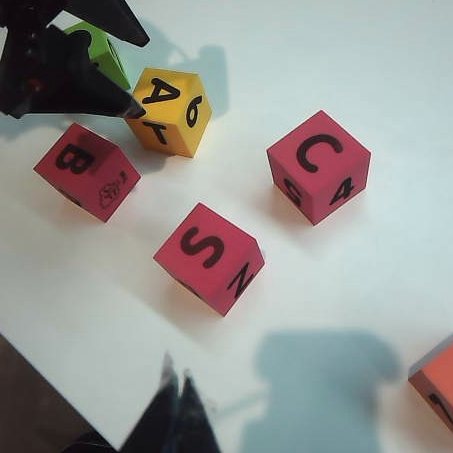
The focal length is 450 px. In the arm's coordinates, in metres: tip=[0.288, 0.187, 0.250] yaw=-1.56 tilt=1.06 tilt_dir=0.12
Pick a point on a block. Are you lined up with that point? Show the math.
Block: at (319, 163)
Going straight down, the gripper lands at: (281, 438)
Error right in the image: about 0.039 m
Error up in the image: about 0.165 m
Image right, in the arm's axes = (cos(yaw), sin(yaw)) = (cos(-1.56), sin(-1.56)) = (0.011, -1.000)
Image up, in the arm's axes = (-sin(yaw), cos(yaw)) = (1.000, 0.011)
Move = error right * image right + error up * image up = 0.039 * (0.011, -1.000) + 0.165 * (1.000, 0.011) = (0.165, -0.037) m
New position = tip + move = (0.288, 0.187) + (0.165, -0.037) = (0.453, 0.150) m
Distance to move = sqrt(0.165^2 + (-0.037)^2) = 0.169 m
Lined up (within 0.02 m)? 0.169 >= 0.02, so no
